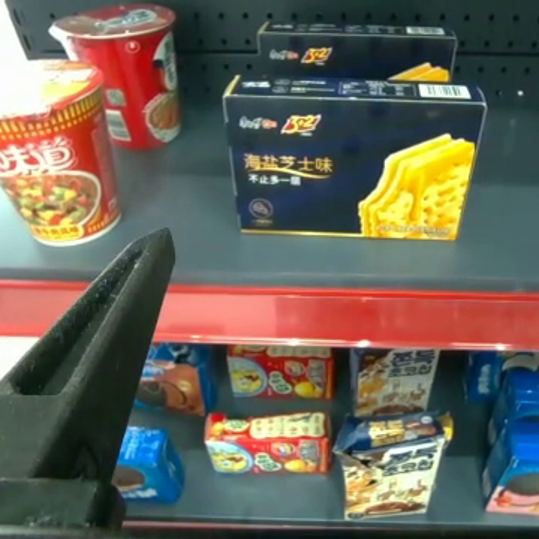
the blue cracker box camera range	12.0 in
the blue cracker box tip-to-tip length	6.0 in
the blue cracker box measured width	4.0 in
